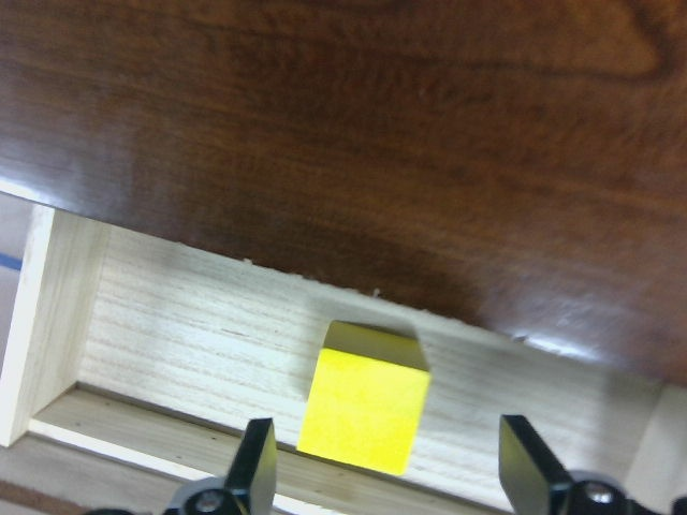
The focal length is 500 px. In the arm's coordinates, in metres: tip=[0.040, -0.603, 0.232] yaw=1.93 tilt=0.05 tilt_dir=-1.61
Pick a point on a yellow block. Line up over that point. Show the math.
Yellow block: pixel (364, 413)
Spot straight below the gripper: (380, 379)
Offset right in the image ~ -0.008 m
Offset up in the image ~ -0.015 m
Image right, in the arm's axes = (cos(yaw), sin(yaw)) = (cos(1.93), sin(1.93)) = (-0.352, 0.936)
Image up, in the arm's axes = (-sin(yaw), cos(yaw)) = (-0.936, -0.352)
Move = offset right * image right + offset up * image up = -0.008 * (-0.352, 0.936) + (-0.015) * (-0.936, -0.352) = (0.017, -0.002) m
Target = tip + move = (0.040, -0.603) + (0.017, -0.002) = (0.057, -0.605) m
Distance to move = sqrt(0.017**2 + (-0.002)**2) = 0.017 m
Lined up before the move (within 0.02 m)? 0.017 < 0.02, so yes
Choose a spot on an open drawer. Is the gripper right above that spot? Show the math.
Open drawer: pixel (194, 333)
Spot straight below the gripper: (380, 379)
Offset right in the image ~ -0.099 m
Offset up in the image ~ 0.009 m
Image right, in the arm's axes = (cos(yaw), sin(yaw)) = (cos(1.93), sin(1.93)) = (-0.352, 0.936)
Image up, in the arm's axes = (-sin(yaw), cos(yaw)) = (-0.936, -0.352)
Move = offset right * image right + offset up * image up = -0.099 * (-0.352, 0.936) + 0.009 * (-0.936, -0.352) = (0.026, -0.096) m
Target = tip + move = (0.040, -0.603) + (0.026, -0.096) = (0.066, -0.699) m
Distance to move = sqrt(0.026**2 + (-0.096)**2) = 0.099 m
Lined up (within 0.02 m)? 0.099 >= 0.02, so no
